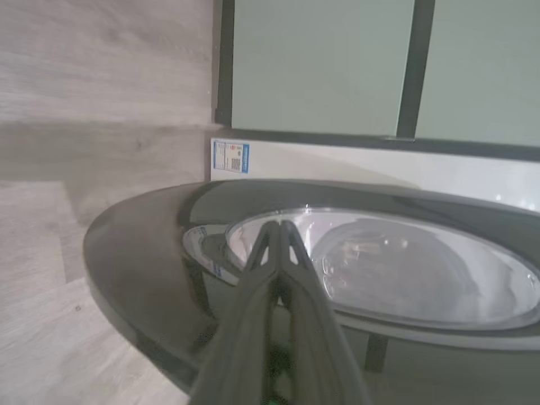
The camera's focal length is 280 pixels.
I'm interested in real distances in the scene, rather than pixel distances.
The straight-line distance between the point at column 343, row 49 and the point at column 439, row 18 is 6.0 inches.
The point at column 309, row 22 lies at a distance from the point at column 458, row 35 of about 9.8 inches.
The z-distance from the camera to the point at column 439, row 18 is 16.0 inches.
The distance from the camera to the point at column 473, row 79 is 15.7 inches.
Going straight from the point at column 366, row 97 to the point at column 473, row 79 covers 6.4 inches.
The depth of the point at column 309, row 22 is 19.8 inches.
